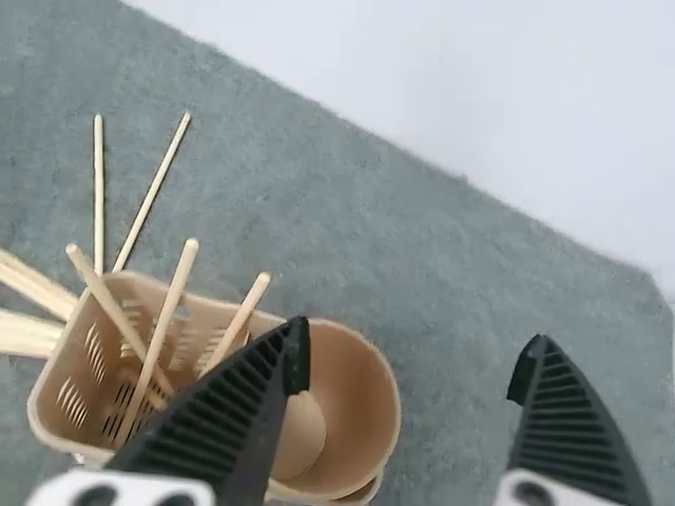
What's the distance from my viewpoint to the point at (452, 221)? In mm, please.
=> 522
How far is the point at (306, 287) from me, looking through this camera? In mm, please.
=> 424
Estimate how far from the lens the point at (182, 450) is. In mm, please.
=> 83
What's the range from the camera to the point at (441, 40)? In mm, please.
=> 448
